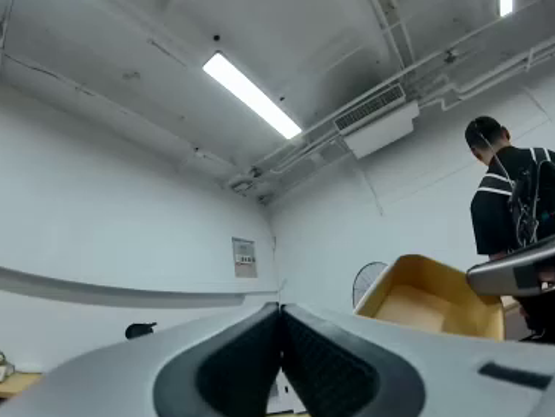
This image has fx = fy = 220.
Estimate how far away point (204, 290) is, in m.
2.38
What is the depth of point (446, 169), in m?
2.48
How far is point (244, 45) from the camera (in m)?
1.98
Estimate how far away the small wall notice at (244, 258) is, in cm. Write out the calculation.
Actual size ≈ 58.0 cm
Endpoints: (243, 238), (246, 277)
Size in the image = √((246 - 243)² + (277 - 238)²) = 39 px
Depth = focal length × actual size / size in the image = 220 × 58.0 / 39 = 327.2 cm
